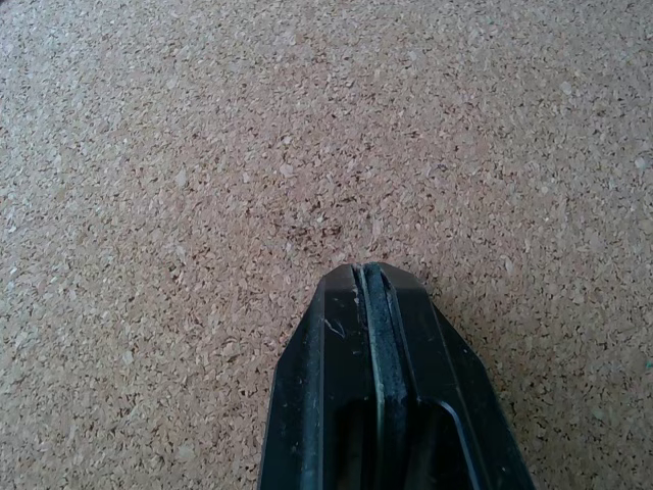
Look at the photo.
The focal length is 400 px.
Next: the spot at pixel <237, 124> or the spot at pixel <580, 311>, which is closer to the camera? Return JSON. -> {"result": "spot at pixel <580, 311>"}
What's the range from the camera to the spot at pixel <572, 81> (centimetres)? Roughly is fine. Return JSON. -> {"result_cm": 12}
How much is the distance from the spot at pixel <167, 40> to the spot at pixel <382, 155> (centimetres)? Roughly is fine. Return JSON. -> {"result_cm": 9}
